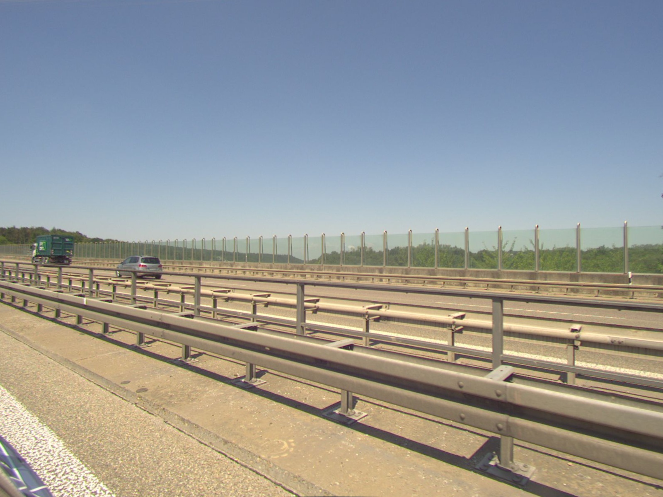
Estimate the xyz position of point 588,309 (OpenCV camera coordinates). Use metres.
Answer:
(9.04, 2.09, 14.54)

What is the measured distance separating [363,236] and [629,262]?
16.2 metres

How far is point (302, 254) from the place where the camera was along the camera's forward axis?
113 feet

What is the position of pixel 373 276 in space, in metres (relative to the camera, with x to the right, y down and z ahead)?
(2.83, 1.82, 28.00)

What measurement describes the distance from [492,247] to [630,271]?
6711 millimetres

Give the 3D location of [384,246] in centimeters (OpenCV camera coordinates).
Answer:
(377, -15, 2926)

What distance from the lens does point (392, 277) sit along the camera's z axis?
27.0 m

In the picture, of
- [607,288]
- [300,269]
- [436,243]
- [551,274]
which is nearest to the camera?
[607,288]

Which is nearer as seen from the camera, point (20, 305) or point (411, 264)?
point (20, 305)

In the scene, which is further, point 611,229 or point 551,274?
point 551,274

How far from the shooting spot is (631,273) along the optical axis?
1883cm

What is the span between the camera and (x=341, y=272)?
31.3 metres

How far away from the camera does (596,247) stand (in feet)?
68.0

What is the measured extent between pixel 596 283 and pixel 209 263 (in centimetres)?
3525

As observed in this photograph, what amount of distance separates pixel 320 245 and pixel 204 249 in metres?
18.1

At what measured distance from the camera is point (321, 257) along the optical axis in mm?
33060

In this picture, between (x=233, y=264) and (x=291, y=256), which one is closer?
(x=291, y=256)

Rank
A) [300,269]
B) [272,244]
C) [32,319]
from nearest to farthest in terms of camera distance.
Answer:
[32,319] → [300,269] → [272,244]

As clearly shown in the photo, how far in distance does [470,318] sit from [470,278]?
14585mm

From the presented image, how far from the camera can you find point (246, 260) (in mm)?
39756

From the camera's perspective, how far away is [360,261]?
30.3 m

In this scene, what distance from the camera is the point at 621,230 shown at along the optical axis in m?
20.0

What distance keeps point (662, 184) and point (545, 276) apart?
25220mm
